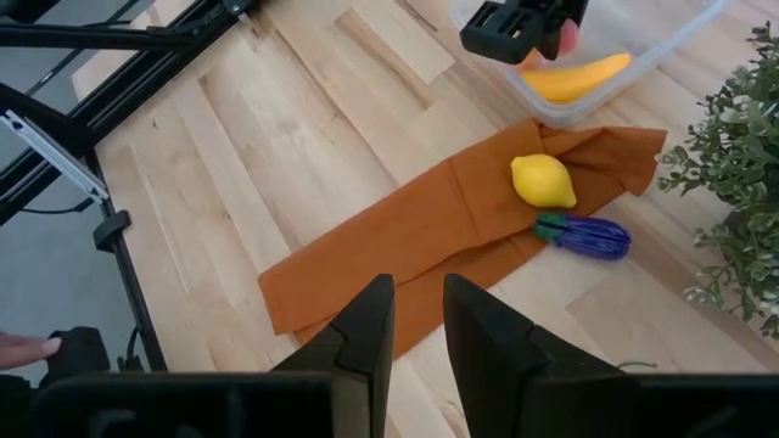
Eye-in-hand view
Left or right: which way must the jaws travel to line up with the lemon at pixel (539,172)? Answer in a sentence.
In the photo, the lemon at pixel (539,172) is found to the right of the gripper.
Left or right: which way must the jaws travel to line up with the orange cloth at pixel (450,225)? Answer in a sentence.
In the photo, the orange cloth at pixel (450,225) is found to the right of the gripper.
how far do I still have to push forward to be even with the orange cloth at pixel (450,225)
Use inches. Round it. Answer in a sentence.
To be level with the orange cloth at pixel (450,225), the gripper must still advance 10 in.
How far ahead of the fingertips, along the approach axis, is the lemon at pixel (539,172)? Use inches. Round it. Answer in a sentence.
Measured along the approach axis, the fingertips are short of the lemon at pixel (539,172) by 9 in.
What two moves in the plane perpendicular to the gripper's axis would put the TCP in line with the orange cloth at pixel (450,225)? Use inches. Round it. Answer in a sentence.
The alignment correction needed for the orange cloth at pixel (450,225) in the gripper's own frame is 2 in to the right and 3 in down.
